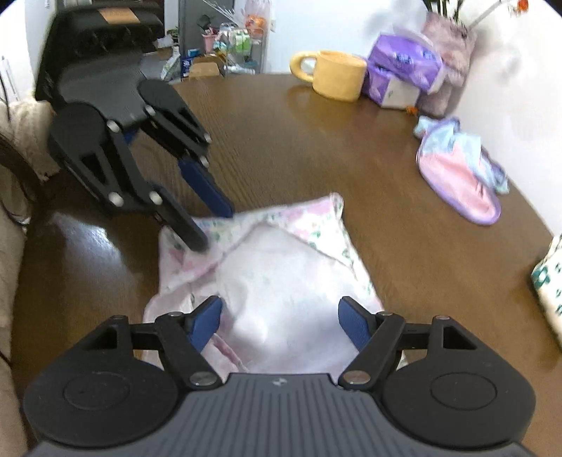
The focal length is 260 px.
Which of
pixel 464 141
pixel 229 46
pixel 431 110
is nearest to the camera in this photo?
pixel 464 141

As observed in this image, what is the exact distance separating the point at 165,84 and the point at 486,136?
2.041 feet

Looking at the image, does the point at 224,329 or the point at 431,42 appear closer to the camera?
the point at 224,329

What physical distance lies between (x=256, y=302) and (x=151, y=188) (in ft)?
0.339

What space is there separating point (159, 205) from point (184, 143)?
2.46 inches

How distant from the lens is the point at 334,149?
31.9 cm

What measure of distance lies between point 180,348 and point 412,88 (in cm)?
55.5

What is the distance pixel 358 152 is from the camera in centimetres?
32.2

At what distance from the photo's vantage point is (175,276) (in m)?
0.177

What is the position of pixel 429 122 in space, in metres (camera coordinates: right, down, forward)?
(0.248, -0.194, 0.358)

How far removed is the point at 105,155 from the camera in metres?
0.143

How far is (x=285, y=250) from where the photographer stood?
19.4 centimetres

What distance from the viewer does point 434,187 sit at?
0.296 metres

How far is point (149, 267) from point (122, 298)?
0.034m

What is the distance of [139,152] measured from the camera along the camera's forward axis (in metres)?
0.281

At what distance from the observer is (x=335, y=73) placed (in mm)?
389

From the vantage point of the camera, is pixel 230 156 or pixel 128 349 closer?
pixel 128 349

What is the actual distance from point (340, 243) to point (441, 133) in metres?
0.308

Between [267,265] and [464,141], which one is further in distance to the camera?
[464,141]

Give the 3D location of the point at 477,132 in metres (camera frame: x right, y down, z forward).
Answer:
(0.455, -0.246, 0.443)

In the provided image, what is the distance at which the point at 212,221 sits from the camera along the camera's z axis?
0.692 feet

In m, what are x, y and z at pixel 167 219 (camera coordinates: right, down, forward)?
(-0.075, -0.012, 0.161)

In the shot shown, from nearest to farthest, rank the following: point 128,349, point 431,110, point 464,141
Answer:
point 128,349 < point 464,141 < point 431,110
